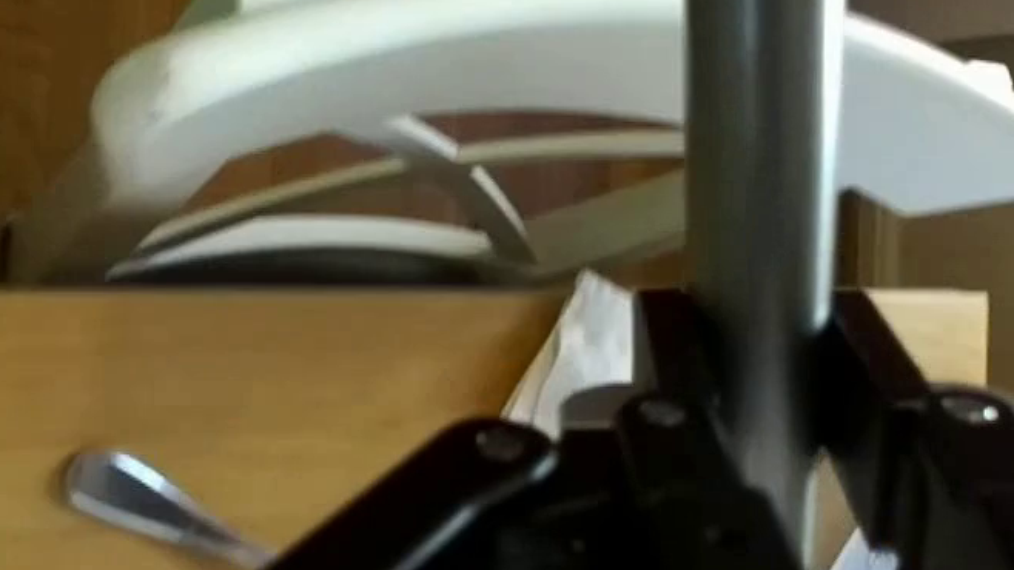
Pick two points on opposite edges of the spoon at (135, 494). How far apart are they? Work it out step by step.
Actual span ≈ 7.4 cm
Opposite edges: (66, 468), (237, 534)
Apparent span = √((237 − 66)² + (534 − 468)²) = 183 px
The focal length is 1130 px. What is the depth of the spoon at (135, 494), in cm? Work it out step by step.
Depth = focal length × actual span ÷ apparent span = 1130 × 7.4 ÷ 183 = 45.7 cm
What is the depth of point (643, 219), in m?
0.69
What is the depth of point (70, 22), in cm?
115.7
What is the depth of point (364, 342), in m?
0.50
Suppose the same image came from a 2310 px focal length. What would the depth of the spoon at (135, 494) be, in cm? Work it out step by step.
Depth = focal length × actual span ÷ apparent span = 2310 × 7.4 ÷ 183 = 93.4 cm
